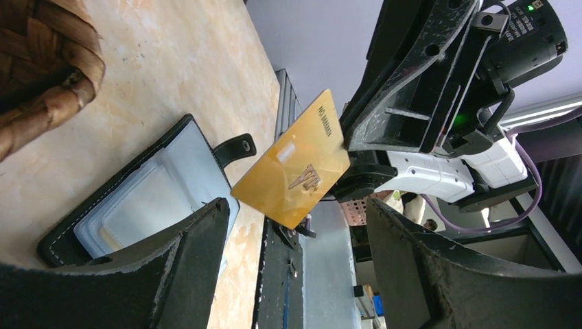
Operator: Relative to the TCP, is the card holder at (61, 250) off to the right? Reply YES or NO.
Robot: NO
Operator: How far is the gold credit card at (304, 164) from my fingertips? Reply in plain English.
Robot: Distance from the claw tips to the gold credit card at (304, 164) is estimated at 26 mm.
